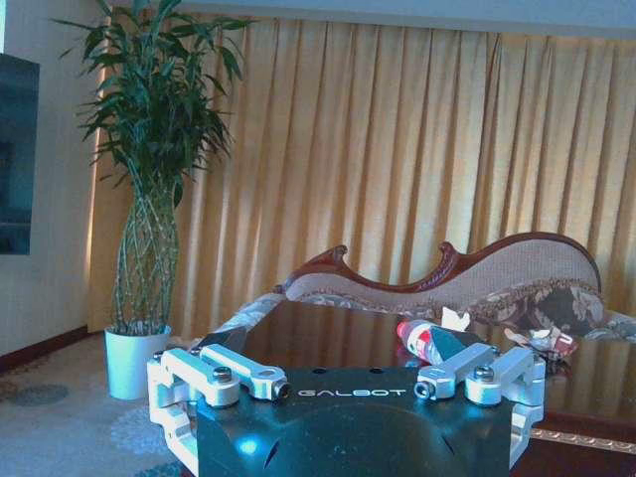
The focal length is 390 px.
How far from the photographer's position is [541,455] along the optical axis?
51.4 centimetres

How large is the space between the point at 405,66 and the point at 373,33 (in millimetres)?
312

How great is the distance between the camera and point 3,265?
212.0 centimetres

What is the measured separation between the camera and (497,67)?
255.2 cm

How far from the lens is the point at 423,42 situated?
8.436 ft

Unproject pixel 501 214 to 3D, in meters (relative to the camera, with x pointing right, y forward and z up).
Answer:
(1.208, 2.594, 0.194)

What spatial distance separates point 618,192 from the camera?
2.532 m

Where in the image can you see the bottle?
[427,342]

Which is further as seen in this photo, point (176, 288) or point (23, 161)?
point (176, 288)

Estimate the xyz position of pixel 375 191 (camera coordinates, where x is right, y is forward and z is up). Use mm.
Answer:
(372, 2633, 350)

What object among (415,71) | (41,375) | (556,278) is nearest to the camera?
(556,278)

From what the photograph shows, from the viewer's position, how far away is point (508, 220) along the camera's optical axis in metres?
2.626

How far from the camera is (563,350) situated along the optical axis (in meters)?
0.712

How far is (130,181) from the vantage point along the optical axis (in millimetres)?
2687

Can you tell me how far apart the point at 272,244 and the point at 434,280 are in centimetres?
114.6

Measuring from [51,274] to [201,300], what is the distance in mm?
939

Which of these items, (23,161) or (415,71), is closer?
(23,161)

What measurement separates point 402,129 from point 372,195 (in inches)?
18.89
